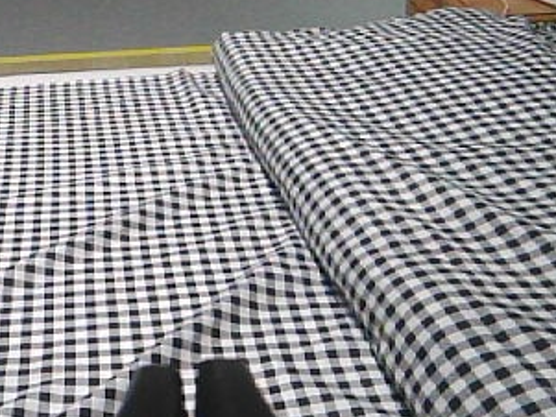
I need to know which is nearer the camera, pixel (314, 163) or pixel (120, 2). pixel (314, 163)
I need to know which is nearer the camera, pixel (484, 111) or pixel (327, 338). pixel (327, 338)
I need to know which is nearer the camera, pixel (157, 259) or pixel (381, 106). pixel (157, 259)
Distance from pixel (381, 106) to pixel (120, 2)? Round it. ~103 inches
